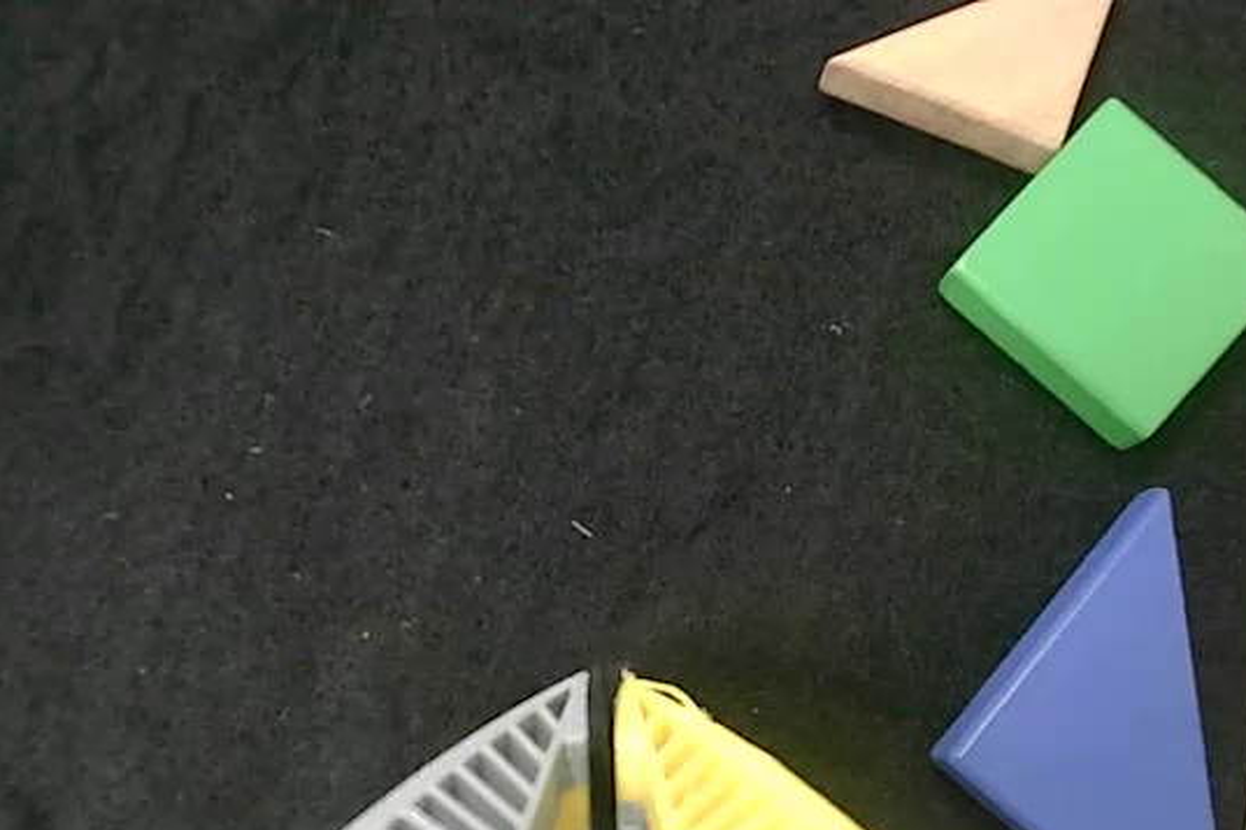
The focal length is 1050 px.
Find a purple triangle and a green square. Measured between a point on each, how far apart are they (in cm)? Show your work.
Purple triangle: at (1114, 745), depth ≈ 13.3 cm
Green square: at (1123, 266), depth ≈ 14.1 cm
Gap across the image ≈ 6.2 cm
Depth gap = 14.1 - 13.3 = 0.8 cm
Total distance = √(gap across the image² + depth gap²) = √(6.2² + 0.8²) = 6.3 cm
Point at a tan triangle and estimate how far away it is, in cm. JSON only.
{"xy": [975, 70], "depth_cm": 14.5}
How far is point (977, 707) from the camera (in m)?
0.135
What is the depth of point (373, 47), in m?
0.149
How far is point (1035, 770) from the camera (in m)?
0.132
